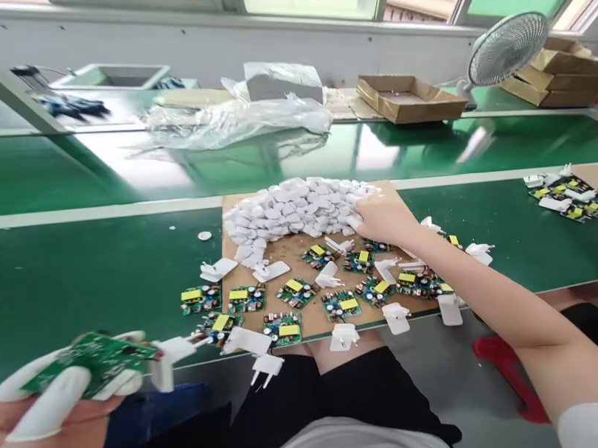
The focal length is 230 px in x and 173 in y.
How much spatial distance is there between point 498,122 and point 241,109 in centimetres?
120.5

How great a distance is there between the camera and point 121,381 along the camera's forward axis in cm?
18.6

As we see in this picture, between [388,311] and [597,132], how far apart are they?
1.513m

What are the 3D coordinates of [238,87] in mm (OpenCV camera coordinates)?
(-215, -683, 989)

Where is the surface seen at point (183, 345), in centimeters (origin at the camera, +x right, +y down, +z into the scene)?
(-10.2, 14.6, 22.0)

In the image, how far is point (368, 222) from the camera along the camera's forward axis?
30.4 centimetres

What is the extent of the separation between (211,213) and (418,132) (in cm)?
80.9

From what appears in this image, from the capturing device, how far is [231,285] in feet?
1.246

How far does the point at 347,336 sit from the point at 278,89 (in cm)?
92.0

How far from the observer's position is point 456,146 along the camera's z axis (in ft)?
3.158

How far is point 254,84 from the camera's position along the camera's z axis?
0.803m

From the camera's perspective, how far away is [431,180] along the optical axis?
524mm

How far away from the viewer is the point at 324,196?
397 millimetres

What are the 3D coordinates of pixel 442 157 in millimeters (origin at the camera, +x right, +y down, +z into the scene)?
(712, -442, 1077)

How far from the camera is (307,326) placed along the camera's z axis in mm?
322

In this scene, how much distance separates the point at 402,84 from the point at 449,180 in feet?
2.452

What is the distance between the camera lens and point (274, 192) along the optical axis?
0.411 metres

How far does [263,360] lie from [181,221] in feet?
1.204
